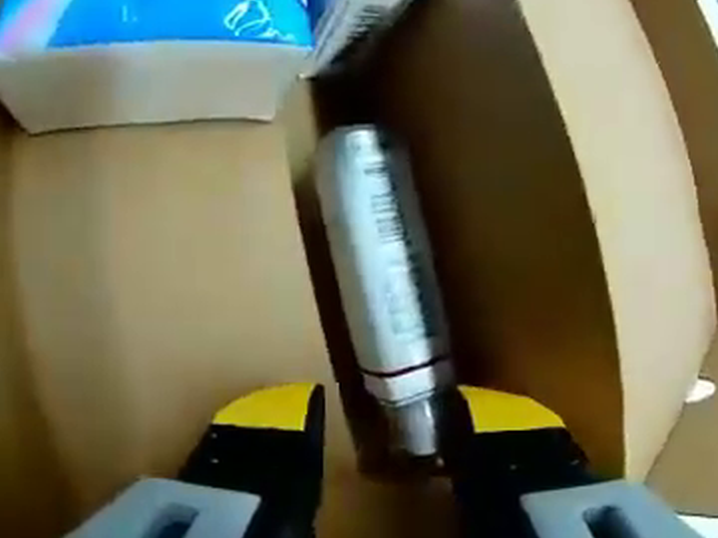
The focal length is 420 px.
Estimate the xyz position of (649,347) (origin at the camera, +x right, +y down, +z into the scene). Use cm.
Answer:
(7.9, 2.6, 9.6)

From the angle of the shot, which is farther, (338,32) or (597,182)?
(338,32)

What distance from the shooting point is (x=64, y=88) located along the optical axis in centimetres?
9.3

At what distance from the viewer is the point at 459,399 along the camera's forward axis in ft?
0.353

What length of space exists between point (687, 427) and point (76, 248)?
0.219 m

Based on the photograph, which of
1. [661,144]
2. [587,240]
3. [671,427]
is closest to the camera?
[587,240]

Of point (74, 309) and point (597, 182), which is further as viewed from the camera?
point (74, 309)

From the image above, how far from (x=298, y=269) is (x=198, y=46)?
0.083m

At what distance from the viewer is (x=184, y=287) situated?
0.134 meters

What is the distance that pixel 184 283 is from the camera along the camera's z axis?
0.440ft

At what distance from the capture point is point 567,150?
8.5 cm

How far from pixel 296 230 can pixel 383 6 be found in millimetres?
83

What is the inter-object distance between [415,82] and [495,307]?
0.076 m

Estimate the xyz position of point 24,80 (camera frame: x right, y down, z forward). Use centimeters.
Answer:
(-9.6, -4.7, 8.2)

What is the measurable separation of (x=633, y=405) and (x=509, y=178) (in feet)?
0.228

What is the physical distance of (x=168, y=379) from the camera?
12.9cm

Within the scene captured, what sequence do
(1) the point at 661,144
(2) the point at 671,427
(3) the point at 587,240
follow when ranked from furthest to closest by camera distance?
(1) the point at 661,144, (2) the point at 671,427, (3) the point at 587,240

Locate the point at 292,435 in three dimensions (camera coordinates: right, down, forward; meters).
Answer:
(-0.015, 0.037, 0.086)

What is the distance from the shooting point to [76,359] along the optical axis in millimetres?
117

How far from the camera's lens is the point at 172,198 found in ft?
0.442

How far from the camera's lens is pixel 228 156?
143mm

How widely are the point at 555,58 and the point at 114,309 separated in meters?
0.152

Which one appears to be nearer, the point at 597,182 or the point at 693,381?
the point at 597,182
